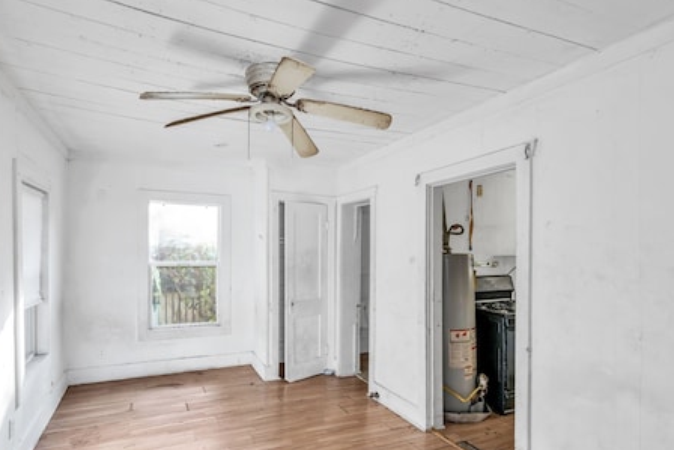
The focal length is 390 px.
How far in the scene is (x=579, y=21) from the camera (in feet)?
5.86

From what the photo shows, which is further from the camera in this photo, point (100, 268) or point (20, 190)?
point (100, 268)

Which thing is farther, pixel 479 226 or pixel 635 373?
pixel 479 226

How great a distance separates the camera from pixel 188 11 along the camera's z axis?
64.1 inches

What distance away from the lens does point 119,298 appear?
4071mm

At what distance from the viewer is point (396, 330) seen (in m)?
3.50

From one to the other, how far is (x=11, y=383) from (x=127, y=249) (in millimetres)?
2103

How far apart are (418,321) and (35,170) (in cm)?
317

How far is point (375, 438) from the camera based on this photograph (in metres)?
2.90

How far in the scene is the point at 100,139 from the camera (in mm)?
3423

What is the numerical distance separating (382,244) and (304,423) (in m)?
1.76

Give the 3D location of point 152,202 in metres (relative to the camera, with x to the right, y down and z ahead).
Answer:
(-2.10, -0.24, 4.31)

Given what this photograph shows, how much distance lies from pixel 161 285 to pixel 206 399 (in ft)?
4.76

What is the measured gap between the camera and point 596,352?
6.46ft

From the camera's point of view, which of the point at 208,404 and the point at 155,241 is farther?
the point at 155,241

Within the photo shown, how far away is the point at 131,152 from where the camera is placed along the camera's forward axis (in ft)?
12.7

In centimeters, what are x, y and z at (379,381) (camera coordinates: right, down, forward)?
(41, 154, 367)

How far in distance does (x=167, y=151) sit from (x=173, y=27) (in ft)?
7.58

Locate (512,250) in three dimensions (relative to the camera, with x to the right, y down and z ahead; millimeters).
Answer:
(1870, 302, 4274)

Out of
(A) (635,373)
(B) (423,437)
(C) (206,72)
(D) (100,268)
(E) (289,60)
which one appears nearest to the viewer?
(E) (289,60)

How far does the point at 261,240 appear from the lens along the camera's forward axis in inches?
174

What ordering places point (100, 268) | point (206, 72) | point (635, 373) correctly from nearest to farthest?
point (635, 373)
point (206, 72)
point (100, 268)

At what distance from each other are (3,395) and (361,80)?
2.76 meters
